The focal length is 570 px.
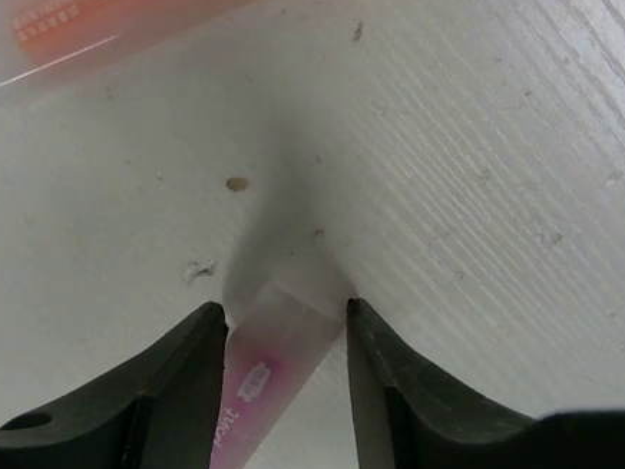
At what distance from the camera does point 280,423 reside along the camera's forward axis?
0.163 metres

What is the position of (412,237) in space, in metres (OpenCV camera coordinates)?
(0.024, 0.001, 0.139)

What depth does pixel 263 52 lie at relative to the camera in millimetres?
130

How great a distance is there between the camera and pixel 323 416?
160 millimetres

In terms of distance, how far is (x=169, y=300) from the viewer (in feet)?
0.511

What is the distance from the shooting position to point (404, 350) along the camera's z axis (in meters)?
0.105

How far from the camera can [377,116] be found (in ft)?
0.428

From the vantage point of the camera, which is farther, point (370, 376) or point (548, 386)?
point (548, 386)

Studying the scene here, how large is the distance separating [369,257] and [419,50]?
0.050 m

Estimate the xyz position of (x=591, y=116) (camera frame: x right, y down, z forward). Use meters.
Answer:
(0.061, -0.026, 0.123)

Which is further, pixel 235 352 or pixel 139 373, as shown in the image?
pixel 235 352

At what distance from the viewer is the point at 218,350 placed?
132mm

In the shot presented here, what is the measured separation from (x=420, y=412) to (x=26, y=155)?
124mm

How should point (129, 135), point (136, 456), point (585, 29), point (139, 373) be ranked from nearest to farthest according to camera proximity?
1. point (136, 456)
2. point (139, 373)
3. point (585, 29)
4. point (129, 135)

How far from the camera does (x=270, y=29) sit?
0.419ft

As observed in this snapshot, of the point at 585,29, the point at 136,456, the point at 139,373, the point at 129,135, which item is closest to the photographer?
the point at 136,456

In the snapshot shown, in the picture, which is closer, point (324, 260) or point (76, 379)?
point (324, 260)

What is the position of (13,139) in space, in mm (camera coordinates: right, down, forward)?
(-79, -25, 147)

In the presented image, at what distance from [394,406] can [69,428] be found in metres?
0.042

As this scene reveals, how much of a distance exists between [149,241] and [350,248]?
54 millimetres

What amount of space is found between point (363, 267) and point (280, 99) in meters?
0.046

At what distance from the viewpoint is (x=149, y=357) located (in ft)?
0.331

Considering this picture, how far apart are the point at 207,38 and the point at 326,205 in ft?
0.158
